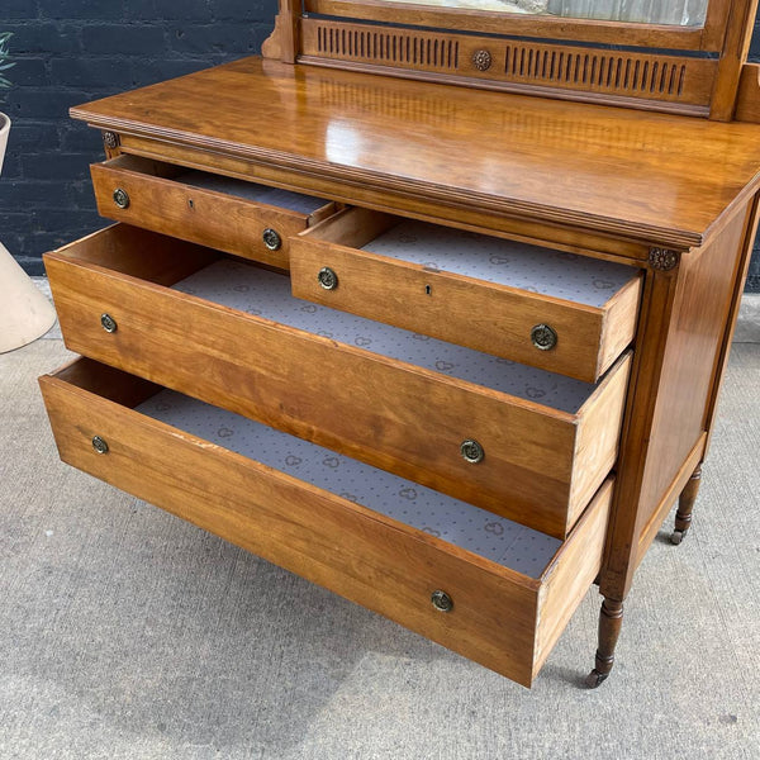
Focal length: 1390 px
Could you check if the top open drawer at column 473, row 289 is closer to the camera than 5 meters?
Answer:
Yes
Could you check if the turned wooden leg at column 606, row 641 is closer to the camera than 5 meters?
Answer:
Yes
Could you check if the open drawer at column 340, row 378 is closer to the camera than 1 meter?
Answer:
No
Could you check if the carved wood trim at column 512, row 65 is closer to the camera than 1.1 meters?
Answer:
No
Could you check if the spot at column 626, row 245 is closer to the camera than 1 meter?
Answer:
No
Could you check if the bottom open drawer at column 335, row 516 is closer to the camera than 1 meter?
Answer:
No
